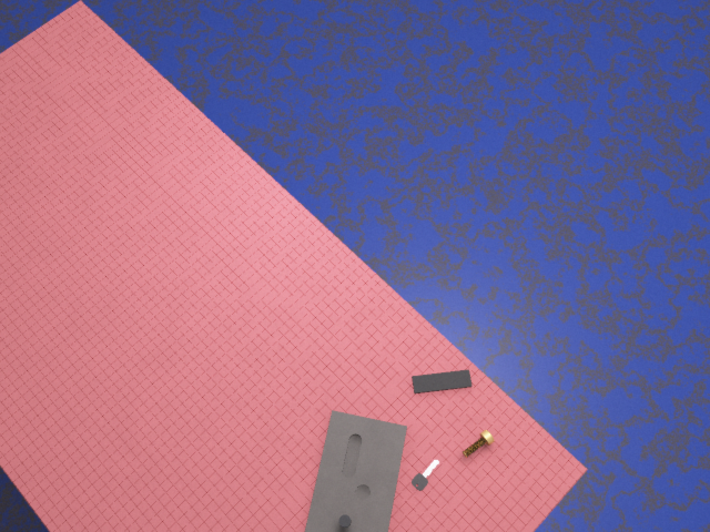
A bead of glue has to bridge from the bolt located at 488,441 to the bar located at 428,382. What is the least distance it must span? 7.3 cm
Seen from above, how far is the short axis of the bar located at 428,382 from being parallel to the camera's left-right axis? 85°
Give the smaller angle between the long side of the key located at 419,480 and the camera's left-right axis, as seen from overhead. 48°
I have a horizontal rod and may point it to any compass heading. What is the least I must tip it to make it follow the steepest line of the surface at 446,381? 0°
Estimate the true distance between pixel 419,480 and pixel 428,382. 15.4 cm
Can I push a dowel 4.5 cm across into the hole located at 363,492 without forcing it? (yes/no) no
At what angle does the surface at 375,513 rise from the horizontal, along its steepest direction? 0°
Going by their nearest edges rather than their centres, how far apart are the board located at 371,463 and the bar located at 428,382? 5.6 cm
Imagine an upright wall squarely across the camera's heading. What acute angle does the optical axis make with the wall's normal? 67°
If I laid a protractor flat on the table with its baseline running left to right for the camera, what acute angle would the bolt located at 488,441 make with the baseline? 35°
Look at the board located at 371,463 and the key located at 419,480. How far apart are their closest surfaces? 2.2 cm
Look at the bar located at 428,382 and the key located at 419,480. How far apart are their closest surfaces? 10.8 cm
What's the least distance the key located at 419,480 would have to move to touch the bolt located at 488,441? 3.9 cm
